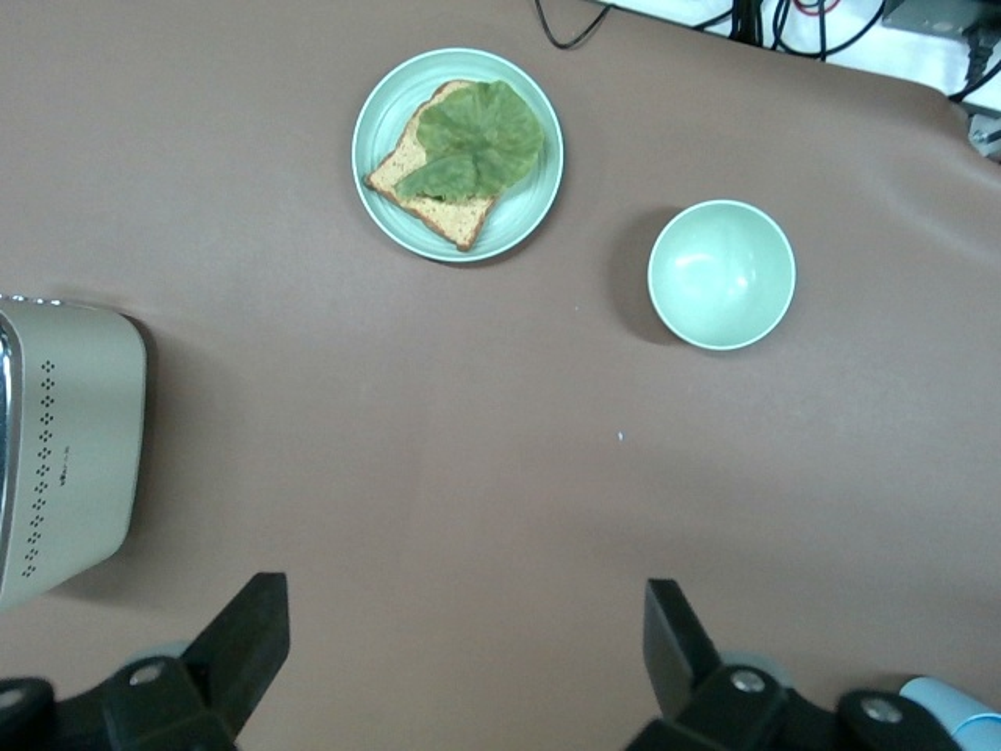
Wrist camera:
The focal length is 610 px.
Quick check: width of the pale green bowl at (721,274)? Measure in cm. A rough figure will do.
13 cm

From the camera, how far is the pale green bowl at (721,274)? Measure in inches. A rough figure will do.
23 in

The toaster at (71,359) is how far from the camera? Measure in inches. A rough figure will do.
19 in

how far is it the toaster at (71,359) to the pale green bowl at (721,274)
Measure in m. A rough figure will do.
0.58 m

